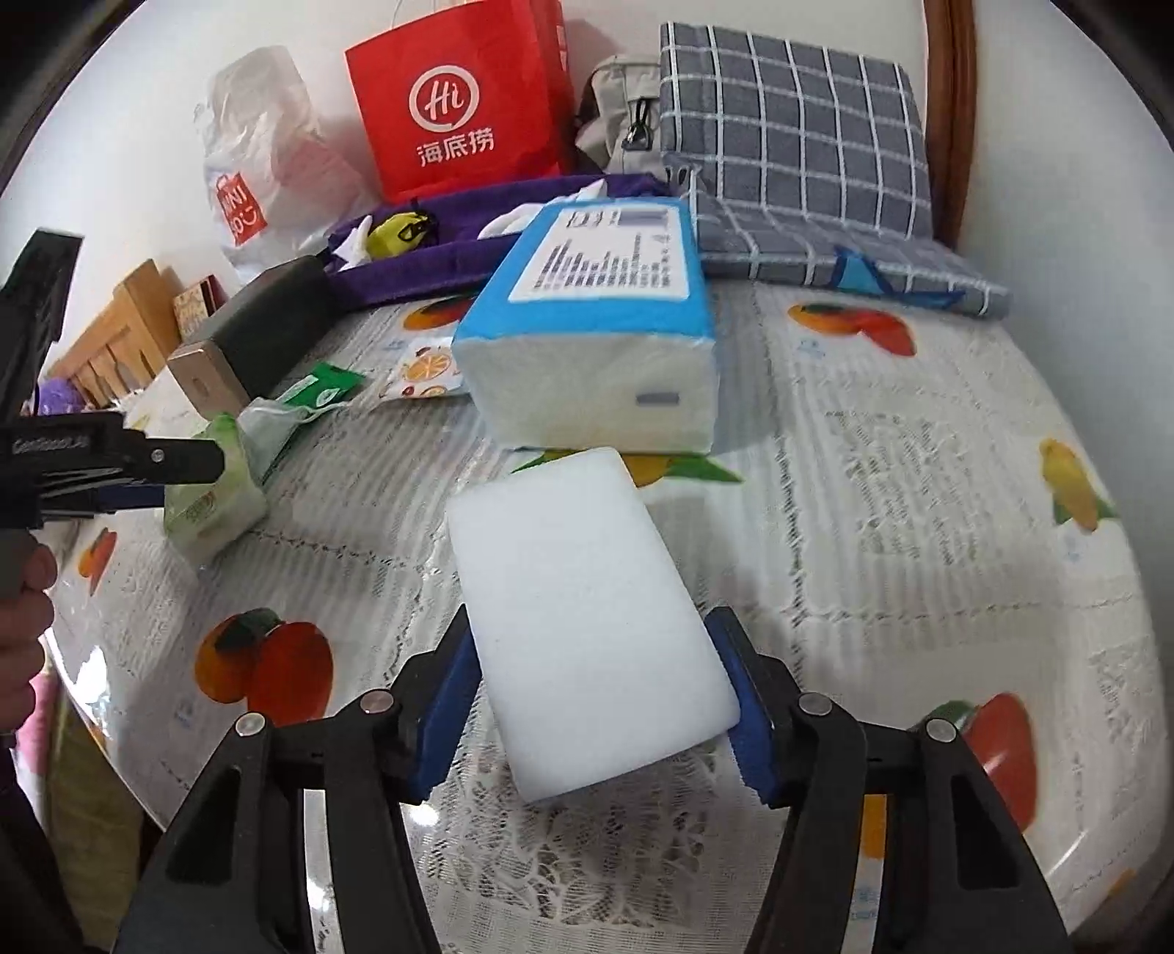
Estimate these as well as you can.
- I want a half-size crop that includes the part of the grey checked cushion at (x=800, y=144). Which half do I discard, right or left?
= left
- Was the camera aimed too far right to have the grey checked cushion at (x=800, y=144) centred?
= no
